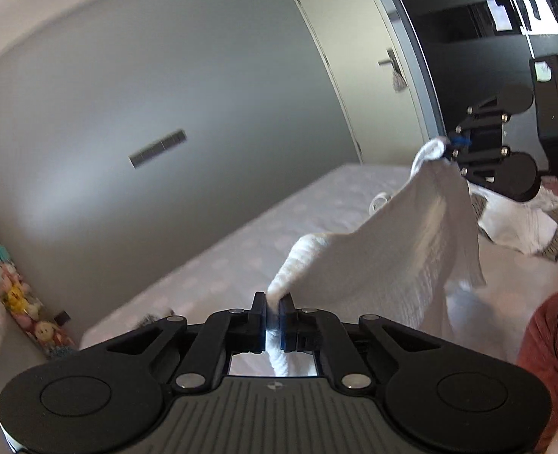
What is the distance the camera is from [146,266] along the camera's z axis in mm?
1892

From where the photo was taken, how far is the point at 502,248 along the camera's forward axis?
600mm

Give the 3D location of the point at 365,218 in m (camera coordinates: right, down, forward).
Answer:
(0.326, -0.034, 1.037)

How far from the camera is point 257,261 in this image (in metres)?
1.06

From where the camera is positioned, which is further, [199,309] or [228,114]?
[228,114]

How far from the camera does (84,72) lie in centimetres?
139.9

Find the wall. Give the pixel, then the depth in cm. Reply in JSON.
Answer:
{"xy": [129, 103], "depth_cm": 162.8}

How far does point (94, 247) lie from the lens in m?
1.67

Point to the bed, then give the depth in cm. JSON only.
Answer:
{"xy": [257, 240], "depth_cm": 121.4}

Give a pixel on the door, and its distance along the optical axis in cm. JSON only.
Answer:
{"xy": [367, 77], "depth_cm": 206.1}

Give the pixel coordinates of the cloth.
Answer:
[398, 259]

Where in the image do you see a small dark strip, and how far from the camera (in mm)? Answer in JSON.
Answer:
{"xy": [155, 151], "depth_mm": 1798}

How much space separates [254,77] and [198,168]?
869 millimetres

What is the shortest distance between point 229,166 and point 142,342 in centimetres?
209.0

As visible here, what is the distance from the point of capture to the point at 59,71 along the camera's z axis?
4.220 ft

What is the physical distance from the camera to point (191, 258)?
205.5 cm

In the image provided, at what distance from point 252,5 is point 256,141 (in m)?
1.27

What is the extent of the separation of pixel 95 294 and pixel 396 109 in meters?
2.74

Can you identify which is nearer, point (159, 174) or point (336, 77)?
point (159, 174)

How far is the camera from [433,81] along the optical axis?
168.5 cm

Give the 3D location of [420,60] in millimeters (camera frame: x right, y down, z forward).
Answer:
(1040, -1227, 1630)

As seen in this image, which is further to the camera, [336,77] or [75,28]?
[336,77]
